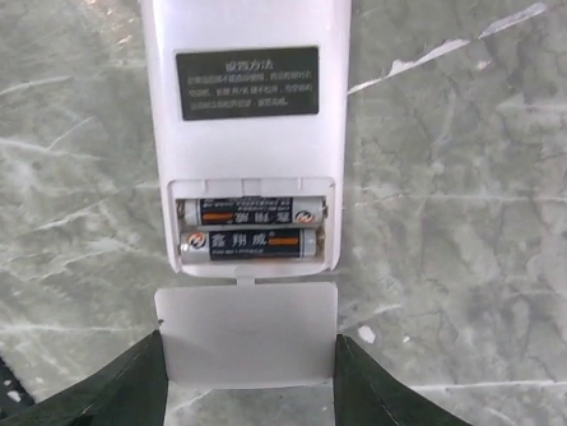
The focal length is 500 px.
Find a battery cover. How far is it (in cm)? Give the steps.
Location: (252, 336)
Endpoints: (163, 339), (335, 333)
Apparent size = √((335 - 163)² + (339 - 333)²) = 172 px
Actual size ≈ 4.9 cm
Depth = focal length · actual size / apparent size = 500 · 4.9 / 172 = 14.2 cm
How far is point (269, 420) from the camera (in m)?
0.208
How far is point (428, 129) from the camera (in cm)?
15.5
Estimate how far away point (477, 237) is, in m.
0.172
